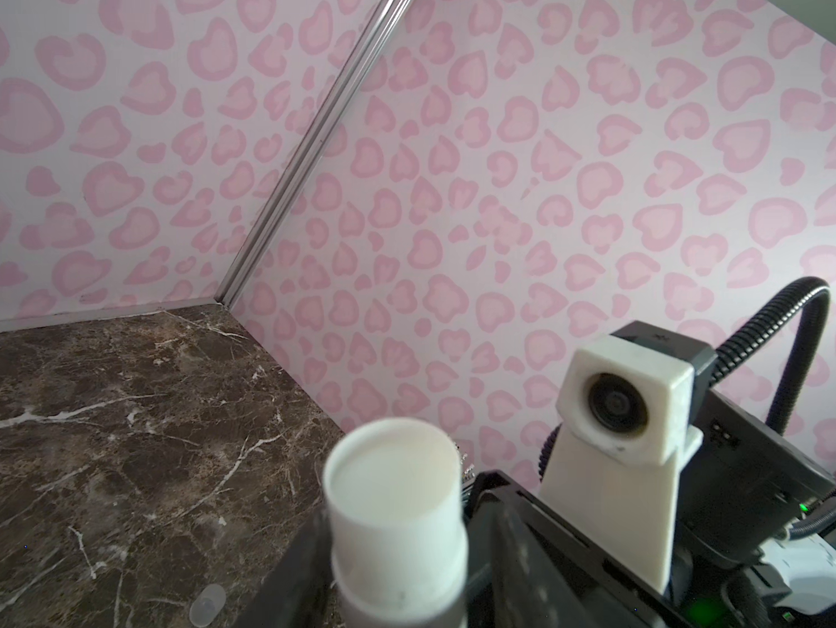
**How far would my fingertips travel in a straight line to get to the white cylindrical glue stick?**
About 3.1 cm

